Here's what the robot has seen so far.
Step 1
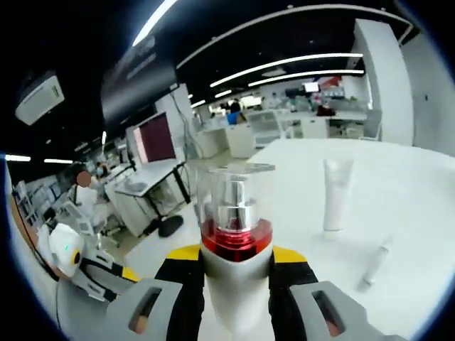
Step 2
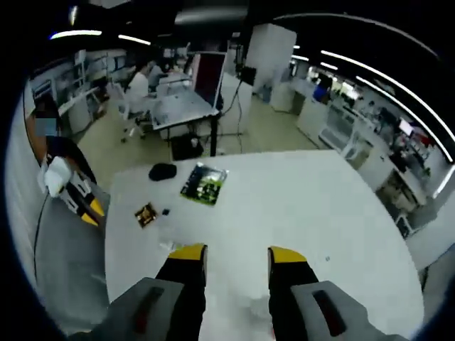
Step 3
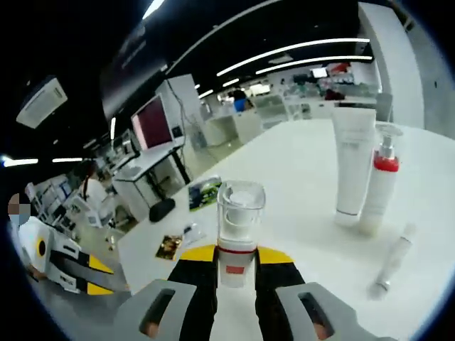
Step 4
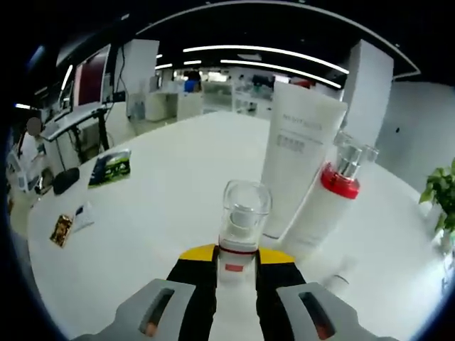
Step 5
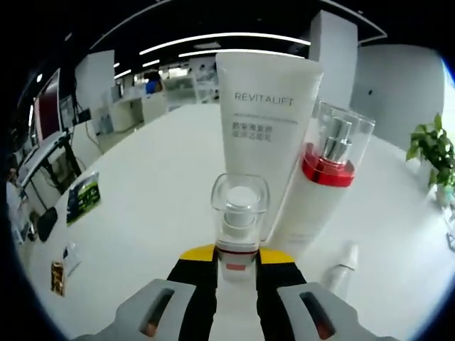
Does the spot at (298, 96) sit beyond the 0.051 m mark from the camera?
yep
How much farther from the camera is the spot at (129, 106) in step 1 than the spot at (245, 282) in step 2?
0.218 m
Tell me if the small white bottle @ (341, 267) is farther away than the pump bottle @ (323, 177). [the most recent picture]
yep
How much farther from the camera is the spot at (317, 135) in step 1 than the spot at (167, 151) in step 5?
1.694 m
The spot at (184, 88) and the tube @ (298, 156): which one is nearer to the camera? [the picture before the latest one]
the tube @ (298, 156)
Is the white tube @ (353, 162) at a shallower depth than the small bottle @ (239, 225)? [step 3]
nope
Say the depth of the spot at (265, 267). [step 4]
0.077 m
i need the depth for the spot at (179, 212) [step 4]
0.217 m
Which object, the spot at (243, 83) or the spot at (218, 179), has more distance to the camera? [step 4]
the spot at (243, 83)
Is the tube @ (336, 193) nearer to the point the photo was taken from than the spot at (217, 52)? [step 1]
yep
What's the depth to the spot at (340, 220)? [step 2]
0.445 m
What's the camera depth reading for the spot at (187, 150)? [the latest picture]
0.360 m
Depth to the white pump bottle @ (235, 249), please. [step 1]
0.071 m
